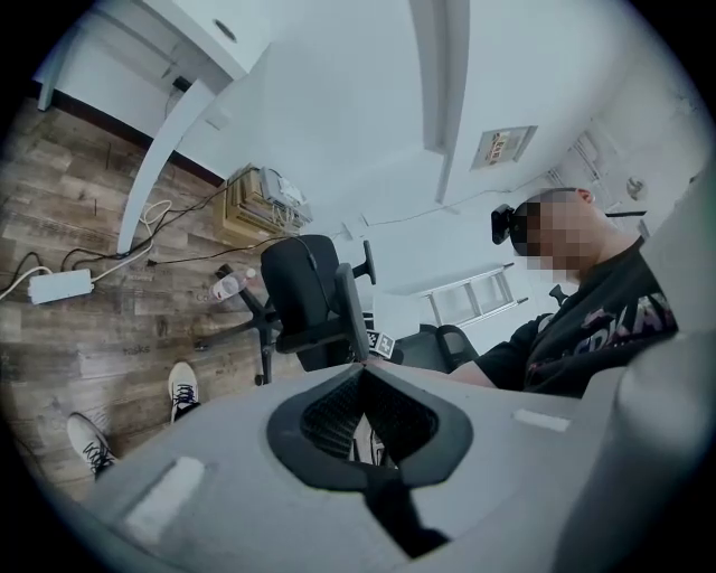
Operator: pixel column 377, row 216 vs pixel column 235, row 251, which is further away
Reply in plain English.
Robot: For pixel column 377, row 216 versus pixel column 235, row 251, the deeper object is pixel column 377, row 216.
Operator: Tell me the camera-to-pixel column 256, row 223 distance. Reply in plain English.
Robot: The range from the camera to pixel column 256, row 223 is 860 mm.
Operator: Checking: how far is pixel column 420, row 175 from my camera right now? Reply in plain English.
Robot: The z-distance from the camera to pixel column 420, row 175 is 1183 mm.
